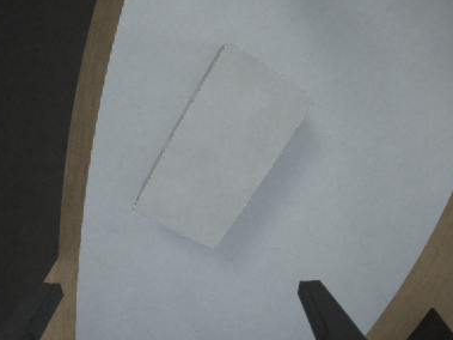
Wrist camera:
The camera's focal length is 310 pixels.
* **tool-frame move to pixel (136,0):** left by 3 in, up by 7 in, forward by 14 in
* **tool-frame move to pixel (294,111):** right by 5 in, up by 1 in, forward by 11 in
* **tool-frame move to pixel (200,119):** right by 0 in, up by 1 in, forward by 11 in
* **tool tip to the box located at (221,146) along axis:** 11 in
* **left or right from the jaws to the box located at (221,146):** right
